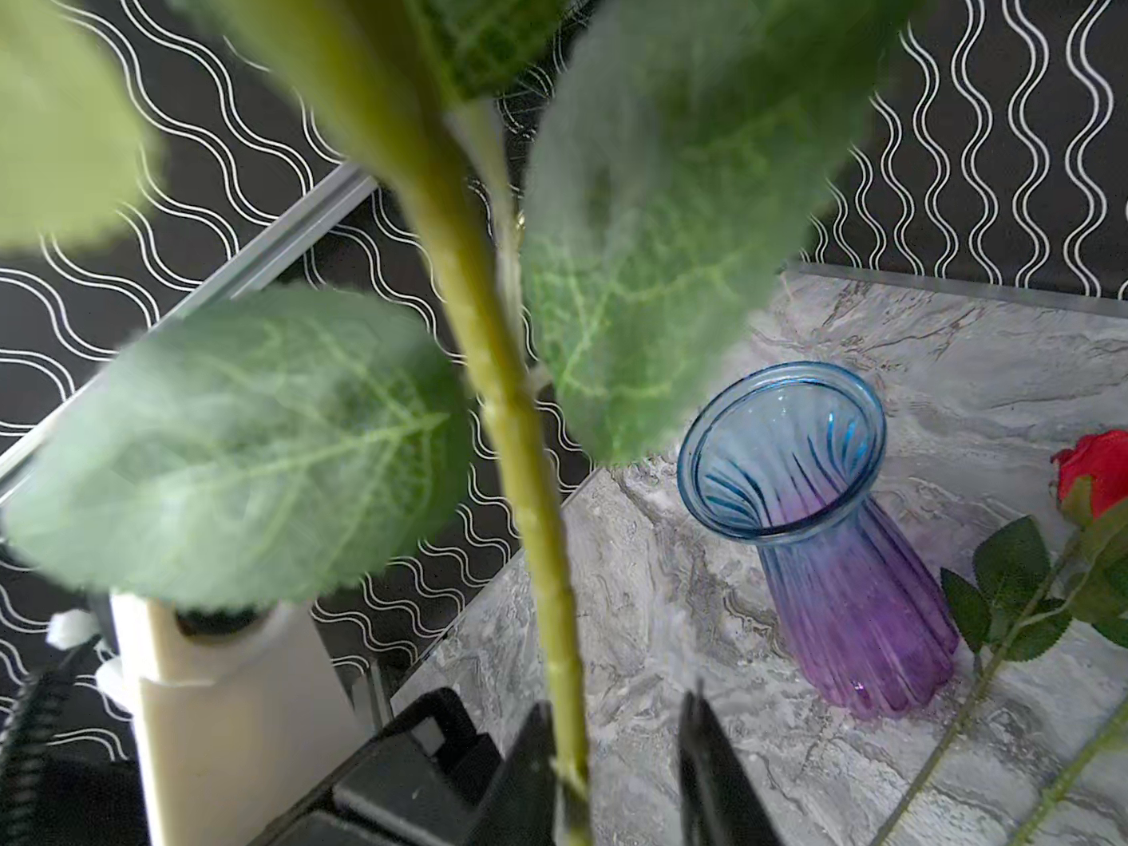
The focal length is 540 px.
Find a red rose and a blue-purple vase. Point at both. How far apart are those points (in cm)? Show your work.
Red rose: at (1111, 455), depth ≈ 33.4 cm
Blue-purple vase: at (781, 455), depth ≈ 29.7 cm
Difference in the image plane ≈ 21.8 cm
Depth difference = 33.4 - 29.7 = 3.7 cm
Total distance = √(difference in the image plane² + depth difference²) = √(21.8² + 3.7²) = 22.1 cm
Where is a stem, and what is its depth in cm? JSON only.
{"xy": [1026, 614], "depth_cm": 33.7}
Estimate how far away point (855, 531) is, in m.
0.254
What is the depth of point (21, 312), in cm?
40.8
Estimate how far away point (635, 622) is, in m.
0.502
